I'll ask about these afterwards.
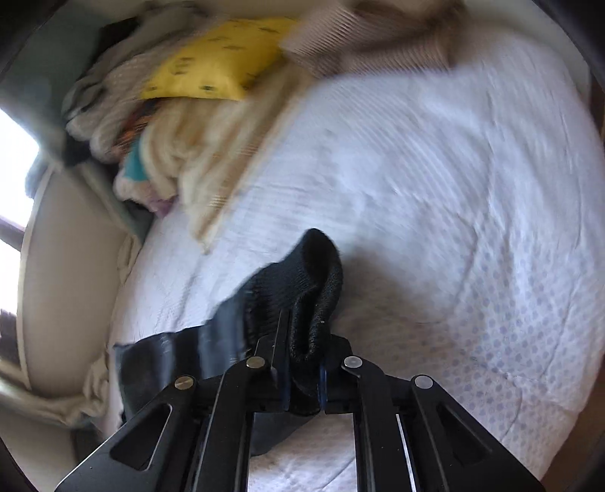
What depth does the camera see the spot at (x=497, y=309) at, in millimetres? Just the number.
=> 92
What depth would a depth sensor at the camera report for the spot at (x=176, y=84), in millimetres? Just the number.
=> 296
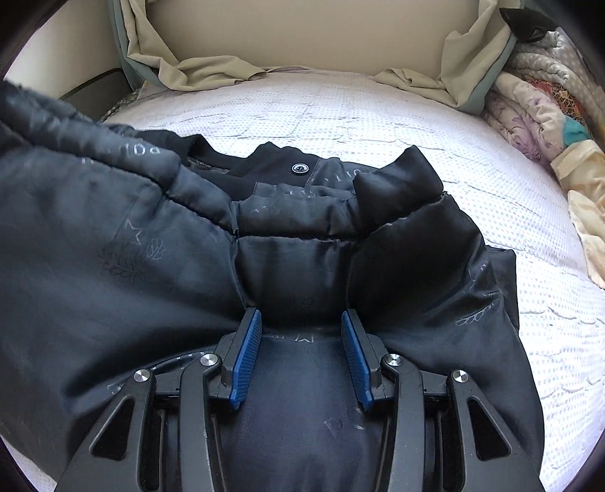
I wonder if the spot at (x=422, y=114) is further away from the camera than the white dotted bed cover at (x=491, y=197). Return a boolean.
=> true
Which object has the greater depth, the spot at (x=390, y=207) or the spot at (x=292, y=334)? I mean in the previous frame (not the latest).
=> spot at (x=390, y=207)
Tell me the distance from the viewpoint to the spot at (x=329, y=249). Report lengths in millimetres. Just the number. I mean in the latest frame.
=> 117
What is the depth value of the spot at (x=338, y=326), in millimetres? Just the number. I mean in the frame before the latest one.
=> 152
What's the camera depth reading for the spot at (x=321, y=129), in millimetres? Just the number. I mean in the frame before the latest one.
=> 236
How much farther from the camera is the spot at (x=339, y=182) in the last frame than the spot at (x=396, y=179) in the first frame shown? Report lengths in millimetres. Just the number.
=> 25
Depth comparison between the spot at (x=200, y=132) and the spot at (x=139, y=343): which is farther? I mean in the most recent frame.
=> spot at (x=200, y=132)
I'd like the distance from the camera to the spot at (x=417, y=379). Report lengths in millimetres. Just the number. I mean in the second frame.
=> 61
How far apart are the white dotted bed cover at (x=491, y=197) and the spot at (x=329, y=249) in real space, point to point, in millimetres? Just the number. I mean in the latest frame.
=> 229
